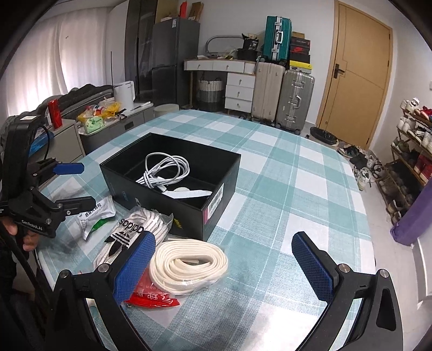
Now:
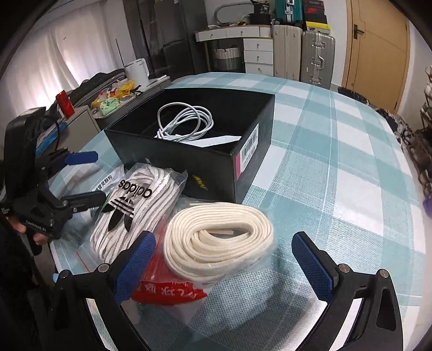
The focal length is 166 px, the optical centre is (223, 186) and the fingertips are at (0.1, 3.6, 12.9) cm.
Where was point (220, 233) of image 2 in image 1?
[190, 262]
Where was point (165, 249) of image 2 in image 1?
[151, 270]
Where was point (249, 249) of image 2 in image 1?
[210, 273]
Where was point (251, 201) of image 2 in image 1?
[214, 238]
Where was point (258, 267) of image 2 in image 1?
[217, 286]
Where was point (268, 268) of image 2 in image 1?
[225, 287]
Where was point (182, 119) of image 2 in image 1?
[165, 164]
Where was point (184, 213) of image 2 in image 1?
[164, 245]
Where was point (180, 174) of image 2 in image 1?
[168, 217]
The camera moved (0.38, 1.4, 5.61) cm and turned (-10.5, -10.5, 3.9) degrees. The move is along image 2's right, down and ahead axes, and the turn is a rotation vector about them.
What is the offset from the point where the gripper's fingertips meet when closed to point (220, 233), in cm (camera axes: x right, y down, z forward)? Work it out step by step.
Match in image 1: (190, 262)
Lens distortion: small
With the camera's turn undone = (190, 262) rotated by (10.5, 10.5, -3.9) degrees = (226, 228)
Parallax in x = 226 − 220 = 6 px, too small to triangulate
Depth ≈ 13.5 cm
Right of the camera = (x − centre x) × depth ÷ focal length = (220 − 223) × 13.5 ÷ 166 = -0.2 cm
Down from the camera = (y − centre y) × depth ÷ focal length = (233 − 186) × 13.5 ÷ 166 = 3.8 cm
Offset = (right, down, depth) − fingertips = (-0.2, 3.8, 13.5) − (0.1, 3.6, 12.9) = (-0.3, 0.2, 0.6) cm
Between the fingers? yes
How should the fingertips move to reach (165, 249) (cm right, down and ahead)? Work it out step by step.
Match in image 1: (151, 270)
Lens distortion: too large to triangulate
Depth ≈ 11.3 cm
Right of the camera ≈ -4.4 cm
Down from the camera ≈ 4.7 cm
Offset = (right, down, depth) − fingertips = (-4.4, 4.7, 11.3) − (0.1, 3.6, 12.9) = (-4.5, 1.1, -1.6) cm
Between the fingers? maybe
